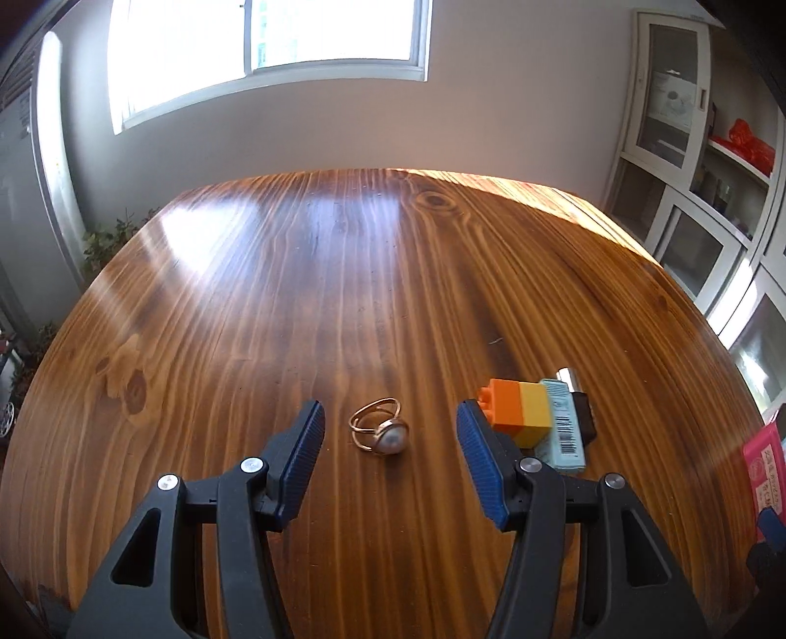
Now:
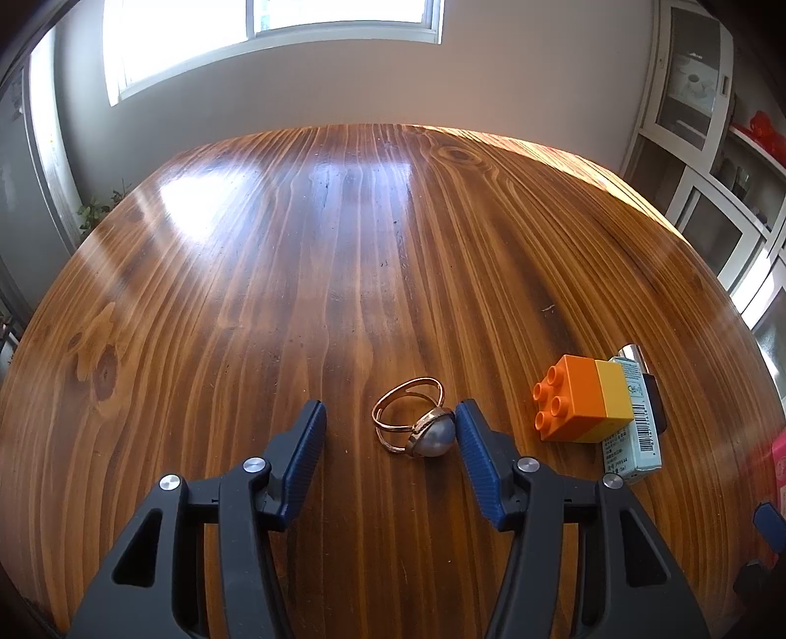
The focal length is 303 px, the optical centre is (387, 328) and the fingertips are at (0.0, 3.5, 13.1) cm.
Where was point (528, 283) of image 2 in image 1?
[480, 321]
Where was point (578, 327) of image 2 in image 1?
[522, 356]
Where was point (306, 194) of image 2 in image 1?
[299, 245]
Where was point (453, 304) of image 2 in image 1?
[414, 340]
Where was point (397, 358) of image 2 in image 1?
[367, 383]
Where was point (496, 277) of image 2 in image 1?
[452, 317]
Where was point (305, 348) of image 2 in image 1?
[299, 376]
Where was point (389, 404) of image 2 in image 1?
[361, 417]
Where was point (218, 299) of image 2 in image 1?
[231, 334]
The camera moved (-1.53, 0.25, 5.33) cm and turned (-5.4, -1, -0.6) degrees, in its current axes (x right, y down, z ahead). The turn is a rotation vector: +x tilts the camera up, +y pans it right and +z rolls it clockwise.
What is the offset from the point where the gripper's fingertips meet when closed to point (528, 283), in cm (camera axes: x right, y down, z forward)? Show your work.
Match in image 1: (480, 321)
Lens distortion: too large to triangulate
Estimated depth ≈ 20.1 cm
Right of the camera ≈ 10.2 cm
Down from the camera ≈ -3.3 cm
From the fingertips = (right, down, depth) - fingertips = (10.2, -3.3, 20.1) - (0.0, 3.5, 13.1) = (10.2, -6.8, 7.0) cm
Between the fingers? no
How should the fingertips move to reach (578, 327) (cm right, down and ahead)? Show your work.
Match in image 1: (522, 356)
Lens distortion: too large to triangulate
Estimated depth ≈ 17.6 cm
Right of the camera ≈ 13.0 cm
Down from the camera ≈ -0.1 cm
From the fingertips = (right, down, depth) - fingertips = (13.0, -0.1, 17.6) - (0.0, 3.5, 13.1) = (13.0, -3.6, 4.5) cm
Between the fingers? no
